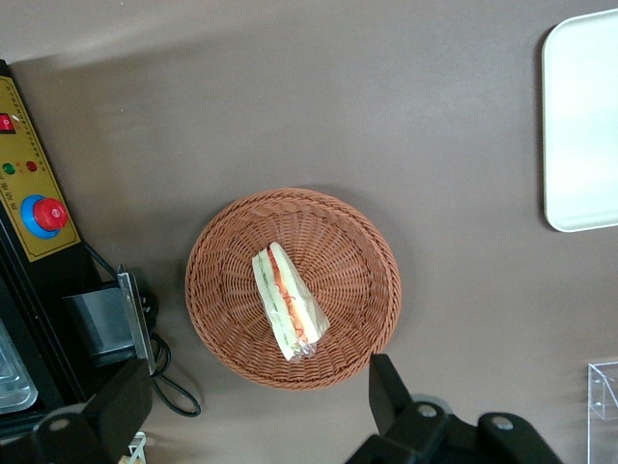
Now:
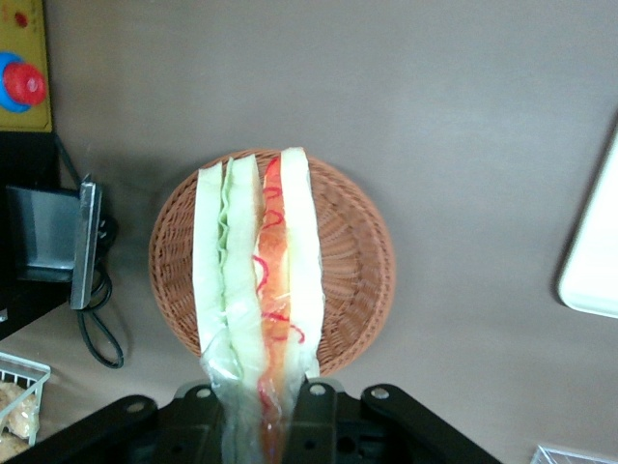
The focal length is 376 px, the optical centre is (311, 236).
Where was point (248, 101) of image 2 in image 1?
[223, 159]
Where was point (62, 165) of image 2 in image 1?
[97, 264]
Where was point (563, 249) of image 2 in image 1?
[537, 183]
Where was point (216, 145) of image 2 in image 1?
[211, 204]
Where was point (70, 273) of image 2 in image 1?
[133, 348]
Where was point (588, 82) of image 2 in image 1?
[500, 37]
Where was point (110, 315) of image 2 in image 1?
[176, 373]
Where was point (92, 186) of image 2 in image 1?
[126, 274]
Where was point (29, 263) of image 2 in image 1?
[99, 351]
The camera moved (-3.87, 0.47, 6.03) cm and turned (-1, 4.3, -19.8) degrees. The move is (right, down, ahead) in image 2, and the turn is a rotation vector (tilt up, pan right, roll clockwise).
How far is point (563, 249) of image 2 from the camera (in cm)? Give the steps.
Match in image 1: (537, 183)
Lens distortion: small
Without the rotation = (537, 183) rotated by (1, -4.3, 19.8) degrees = (506, 251)
Shift in x = 506 - 563 = -57 px
Pixels from centre = 506 - 311 = 195 px
Depth = (focal length * move right - pixels from centre * move ahead) / shift = (376 * (-3.87) - 195 * 6.03) / (-57) = (-1455.12 - 1175.85) / (-57) = -2630.97 / (-57) = 46.2 cm
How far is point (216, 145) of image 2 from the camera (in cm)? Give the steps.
Match in image 1: (211, 204)
Lens distortion: small
Without the rotation = (211, 204) rotated by (1, -4.3, 19.8) degrees = (199, 159)
Shift in x = 199 - 216 = -17 px
Pixels from centre = 199 - 311 = -112 px
Depth = (focal length * move right - pixels from centre * move ahead) / shift = (376 * (-3.87) - (-112) * 6.03) / (-17) = (-1455.12 - (-675.36)) / (-17) = -779.76 / (-17) = 45.9 cm
